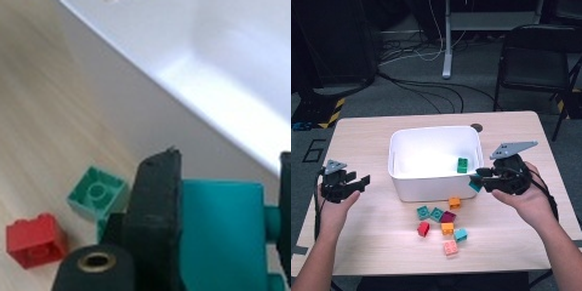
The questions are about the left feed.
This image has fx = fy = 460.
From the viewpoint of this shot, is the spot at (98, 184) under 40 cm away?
Yes.
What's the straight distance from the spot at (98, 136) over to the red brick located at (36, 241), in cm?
My estimate is 11.2 cm.
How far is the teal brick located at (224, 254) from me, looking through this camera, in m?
About 0.092 m from the camera.
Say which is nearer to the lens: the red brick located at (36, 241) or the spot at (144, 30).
Going with the red brick located at (36, 241).
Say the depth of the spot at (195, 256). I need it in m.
0.093 m or so.
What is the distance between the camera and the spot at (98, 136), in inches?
About 14.9 in from the camera.
